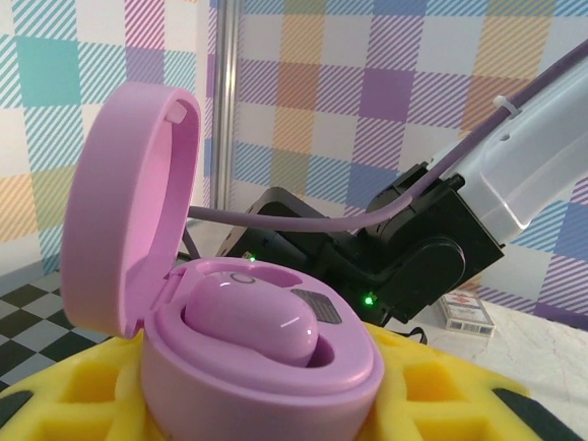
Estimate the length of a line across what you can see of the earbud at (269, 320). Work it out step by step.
Physical size ~ 2.4 cm
Opposite edges: (191, 292), (317, 338)
Apparent size = sqrt((317 - 191)**2 + (338 - 292)**2) = 134 px
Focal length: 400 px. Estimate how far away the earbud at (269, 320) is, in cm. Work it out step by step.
Depth = focal length * physical size / apparent size = 400 * 2.4 / 134 = 7.2 cm
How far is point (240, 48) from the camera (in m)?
0.84
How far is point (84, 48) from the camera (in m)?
0.57
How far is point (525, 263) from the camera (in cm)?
65.7
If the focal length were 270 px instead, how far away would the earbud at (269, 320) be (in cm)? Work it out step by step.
Depth = focal length * physical size / apparent size = 270 * 2.4 / 134 = 4.8 cm
